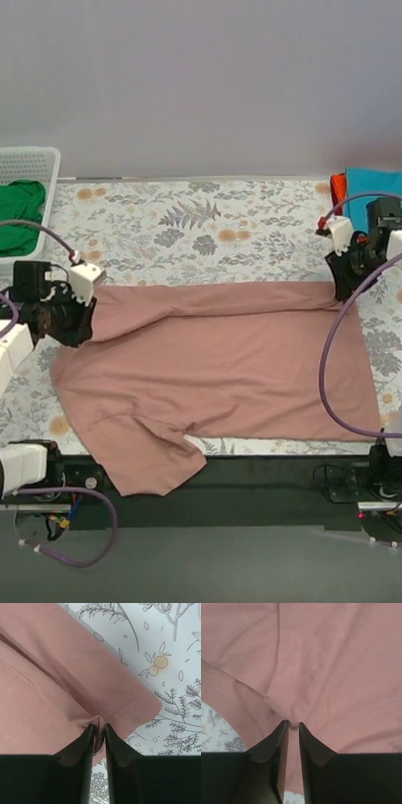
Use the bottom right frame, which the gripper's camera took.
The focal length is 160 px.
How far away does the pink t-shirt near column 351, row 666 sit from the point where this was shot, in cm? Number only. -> 21.6
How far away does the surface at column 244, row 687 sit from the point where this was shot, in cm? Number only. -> 20.7
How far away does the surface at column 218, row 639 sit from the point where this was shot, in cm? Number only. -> 19.3
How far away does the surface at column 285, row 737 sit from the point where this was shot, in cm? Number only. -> 11.7
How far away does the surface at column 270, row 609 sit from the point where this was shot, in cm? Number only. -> 19.3
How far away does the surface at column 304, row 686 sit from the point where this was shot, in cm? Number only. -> 21.2
